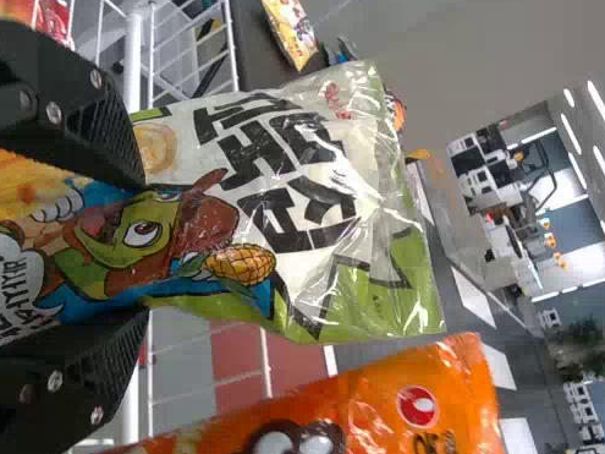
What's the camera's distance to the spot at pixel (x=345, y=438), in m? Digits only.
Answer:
0.154
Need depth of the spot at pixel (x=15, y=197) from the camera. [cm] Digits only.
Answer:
18.6
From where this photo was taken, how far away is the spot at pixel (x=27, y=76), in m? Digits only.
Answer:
0.117
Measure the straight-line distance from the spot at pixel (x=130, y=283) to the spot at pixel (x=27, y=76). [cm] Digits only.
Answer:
7.1
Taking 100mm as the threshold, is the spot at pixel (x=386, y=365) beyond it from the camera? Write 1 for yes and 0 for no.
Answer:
1
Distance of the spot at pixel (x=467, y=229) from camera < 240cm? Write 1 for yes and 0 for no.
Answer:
0
